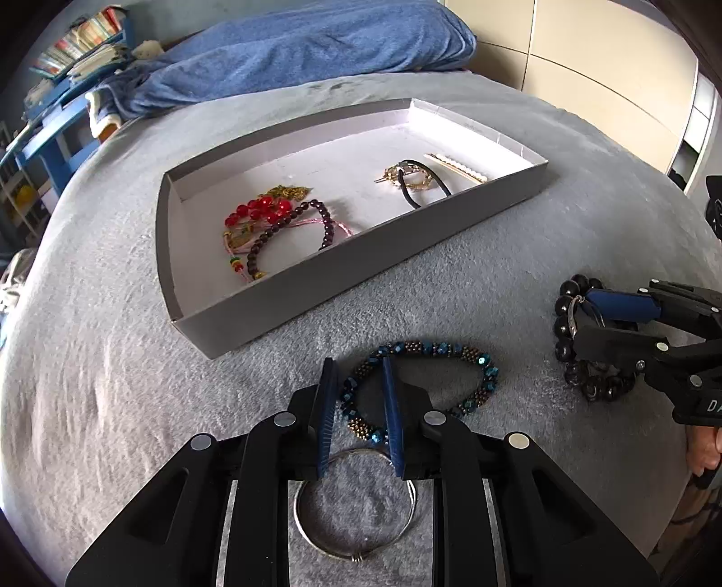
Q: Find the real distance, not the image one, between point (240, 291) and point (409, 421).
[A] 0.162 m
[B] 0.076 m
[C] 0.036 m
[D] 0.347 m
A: B
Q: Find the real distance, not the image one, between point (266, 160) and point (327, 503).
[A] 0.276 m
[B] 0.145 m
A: A
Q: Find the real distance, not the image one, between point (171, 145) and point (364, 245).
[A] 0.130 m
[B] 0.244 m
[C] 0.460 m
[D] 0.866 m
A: C
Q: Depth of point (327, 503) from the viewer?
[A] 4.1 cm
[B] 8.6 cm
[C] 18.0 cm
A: B
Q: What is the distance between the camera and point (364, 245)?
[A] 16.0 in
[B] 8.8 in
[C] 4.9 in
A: C
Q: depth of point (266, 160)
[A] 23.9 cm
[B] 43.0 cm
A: A
